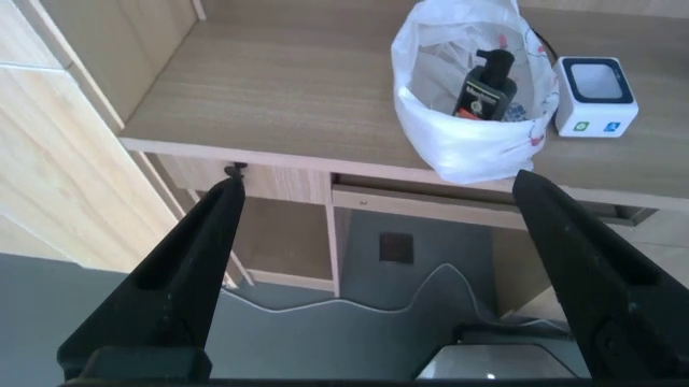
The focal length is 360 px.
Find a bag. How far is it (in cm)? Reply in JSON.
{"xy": [477, 151], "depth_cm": 42.0}
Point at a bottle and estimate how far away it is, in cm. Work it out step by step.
Location: (489, 89)
Endpoints: (466, 78), (514, 96)
Size in the image = √((514 − 466)² + (96 − 78)²) = 51 px
True size ≈ 6.3 cm
Distance from the camera = focal length × true size ÷ size in the image = 360 × 6.3 ÷ 51 = 44.5 cm
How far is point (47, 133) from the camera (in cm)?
55.2
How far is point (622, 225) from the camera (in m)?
0.564
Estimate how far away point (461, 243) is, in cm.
121.4
